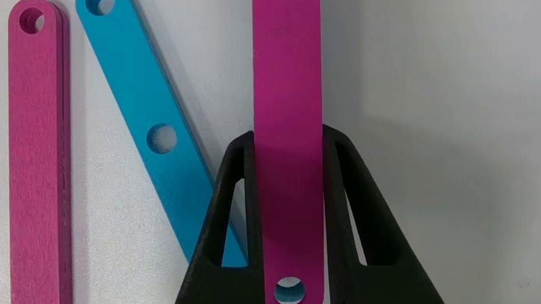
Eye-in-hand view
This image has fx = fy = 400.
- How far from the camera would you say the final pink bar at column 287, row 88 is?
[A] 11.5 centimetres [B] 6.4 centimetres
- A
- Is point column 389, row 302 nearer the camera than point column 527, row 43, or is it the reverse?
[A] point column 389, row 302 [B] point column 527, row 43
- A
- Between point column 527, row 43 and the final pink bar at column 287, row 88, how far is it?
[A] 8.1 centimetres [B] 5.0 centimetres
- A
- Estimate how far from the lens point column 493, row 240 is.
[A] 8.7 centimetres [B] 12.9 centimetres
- B
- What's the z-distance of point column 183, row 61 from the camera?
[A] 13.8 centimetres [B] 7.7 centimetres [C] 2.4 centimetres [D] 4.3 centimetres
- A
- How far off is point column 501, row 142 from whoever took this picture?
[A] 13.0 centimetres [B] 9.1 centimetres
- A
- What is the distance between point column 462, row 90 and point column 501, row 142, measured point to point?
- 2.1 centimetres.
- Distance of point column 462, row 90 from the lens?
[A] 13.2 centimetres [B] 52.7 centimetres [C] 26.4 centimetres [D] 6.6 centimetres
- A
